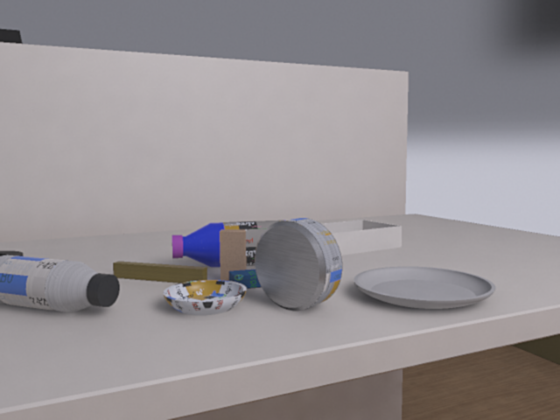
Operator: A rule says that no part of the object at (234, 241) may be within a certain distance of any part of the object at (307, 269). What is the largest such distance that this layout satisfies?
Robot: 7 cm
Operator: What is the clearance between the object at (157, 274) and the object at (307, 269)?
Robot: 9 cm
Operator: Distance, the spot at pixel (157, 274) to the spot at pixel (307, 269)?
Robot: 22 cm
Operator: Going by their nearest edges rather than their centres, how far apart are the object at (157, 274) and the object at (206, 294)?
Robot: 4 cm
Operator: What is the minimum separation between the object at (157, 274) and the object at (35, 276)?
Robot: 10 cm
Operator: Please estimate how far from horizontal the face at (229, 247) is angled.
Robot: 90°
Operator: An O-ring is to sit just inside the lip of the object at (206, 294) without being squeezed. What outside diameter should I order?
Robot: 7 cm
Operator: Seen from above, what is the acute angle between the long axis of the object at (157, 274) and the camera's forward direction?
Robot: 72°
